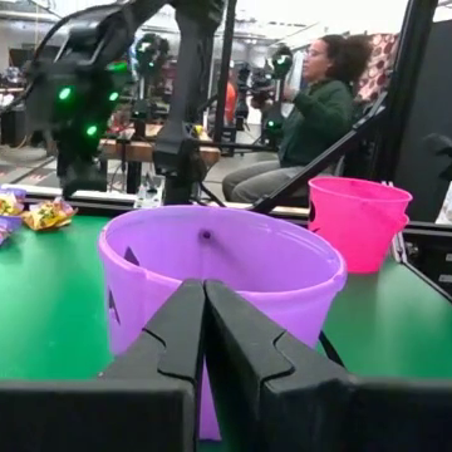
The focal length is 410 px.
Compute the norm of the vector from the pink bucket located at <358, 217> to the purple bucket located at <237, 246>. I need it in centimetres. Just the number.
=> 26.3
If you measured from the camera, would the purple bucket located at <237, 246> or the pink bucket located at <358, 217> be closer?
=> purple bucket
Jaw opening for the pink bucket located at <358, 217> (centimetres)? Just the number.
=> 11.7
